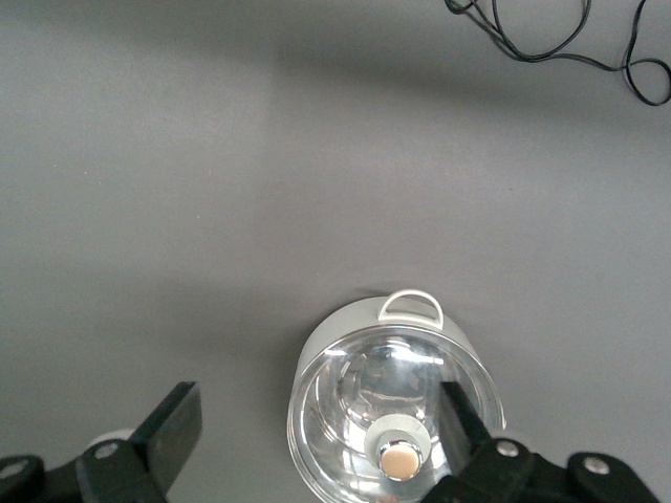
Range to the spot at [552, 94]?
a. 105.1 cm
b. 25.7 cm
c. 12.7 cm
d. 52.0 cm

d

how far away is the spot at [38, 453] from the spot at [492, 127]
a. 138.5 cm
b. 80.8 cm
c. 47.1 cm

b

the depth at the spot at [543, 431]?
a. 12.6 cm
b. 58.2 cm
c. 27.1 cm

b

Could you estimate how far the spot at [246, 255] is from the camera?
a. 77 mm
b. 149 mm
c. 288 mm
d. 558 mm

d

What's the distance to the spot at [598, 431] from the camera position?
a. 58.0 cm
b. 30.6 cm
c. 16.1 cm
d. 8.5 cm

a

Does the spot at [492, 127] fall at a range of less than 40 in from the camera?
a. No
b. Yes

b

